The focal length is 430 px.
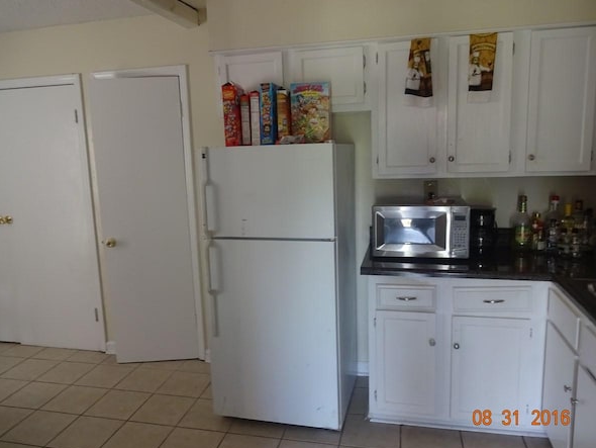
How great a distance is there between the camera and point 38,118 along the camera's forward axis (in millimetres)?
3180

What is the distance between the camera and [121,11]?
2769mm

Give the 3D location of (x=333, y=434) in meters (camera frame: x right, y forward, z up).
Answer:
(0.19, 2.32, -1.12)

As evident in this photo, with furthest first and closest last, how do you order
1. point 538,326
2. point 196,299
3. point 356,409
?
point 196,299, point 356,409, point 538,326

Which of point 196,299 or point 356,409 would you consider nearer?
point 356,409

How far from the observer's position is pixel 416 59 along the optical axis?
7.38 feet

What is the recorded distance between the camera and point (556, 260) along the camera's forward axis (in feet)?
7.54

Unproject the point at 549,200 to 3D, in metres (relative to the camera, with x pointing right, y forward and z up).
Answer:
(1.44, 2.52, 0.13)

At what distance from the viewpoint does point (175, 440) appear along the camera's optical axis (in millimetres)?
2310

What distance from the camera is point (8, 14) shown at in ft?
8.97

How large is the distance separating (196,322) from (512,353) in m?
2.05

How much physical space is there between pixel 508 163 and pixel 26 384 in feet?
11.0

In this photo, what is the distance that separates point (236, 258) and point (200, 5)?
1668mm

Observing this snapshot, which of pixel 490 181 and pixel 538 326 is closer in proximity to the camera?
pixel 538 326

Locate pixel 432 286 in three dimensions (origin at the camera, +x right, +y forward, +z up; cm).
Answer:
(67, 217, -31)

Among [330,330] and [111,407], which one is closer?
[330,330]

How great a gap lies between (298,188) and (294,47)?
0.88 metres

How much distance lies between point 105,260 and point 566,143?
299cm

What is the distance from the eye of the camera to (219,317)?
232 cm

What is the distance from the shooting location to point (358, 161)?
271 cm

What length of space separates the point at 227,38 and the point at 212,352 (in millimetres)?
1786

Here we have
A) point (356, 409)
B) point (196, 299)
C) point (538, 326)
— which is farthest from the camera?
point (196, 299)

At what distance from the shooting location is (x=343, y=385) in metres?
2.38
